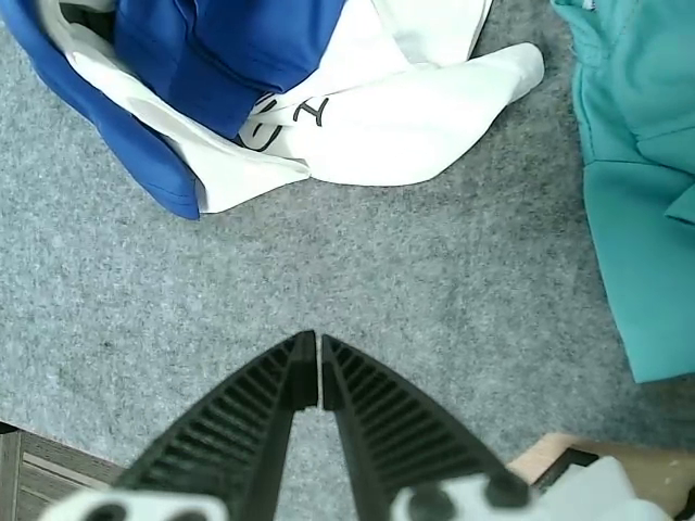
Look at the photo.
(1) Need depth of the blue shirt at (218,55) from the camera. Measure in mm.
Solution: 254
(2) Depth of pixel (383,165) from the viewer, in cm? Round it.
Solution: 24
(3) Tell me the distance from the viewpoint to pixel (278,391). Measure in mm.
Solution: 108
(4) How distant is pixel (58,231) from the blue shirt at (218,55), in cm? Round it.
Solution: 18
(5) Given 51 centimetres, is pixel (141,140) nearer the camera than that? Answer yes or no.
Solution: yes
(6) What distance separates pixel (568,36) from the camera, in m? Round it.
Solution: 0.23
